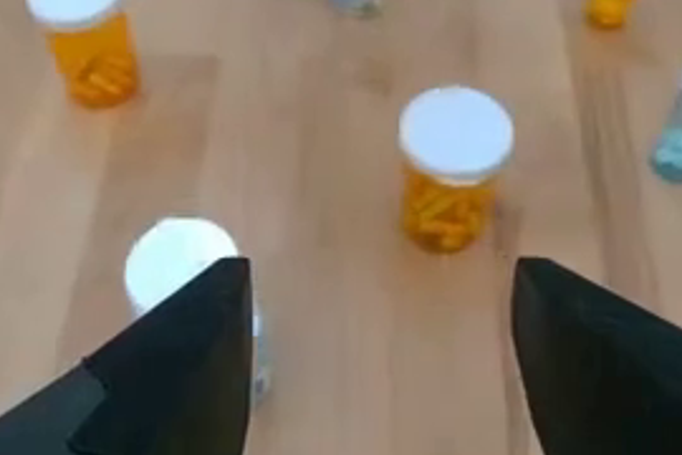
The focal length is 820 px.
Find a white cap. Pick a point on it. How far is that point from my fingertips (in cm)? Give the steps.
Where the fingertips would meet: pixel (380, 296), depth ≈ 11.0 cm
White cap: pixel (453, 120), depth ≈ 33.3 cm
Ahead = object depth - fingertip depth = 33.3 - 11.0 = 22.3 cm
Right of the fingertips ≈ 5.0 cm
Down from the fingertips ≈ -3.2 cm
Distance = sqrt(ahead^2 + right^2 + down^2) = sqrt(22.3^2 + 5.0^2 + (-3.2)^2) = 23.1 cm
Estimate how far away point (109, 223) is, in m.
0.385
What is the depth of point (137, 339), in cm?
7.9
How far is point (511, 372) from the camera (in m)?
0.336
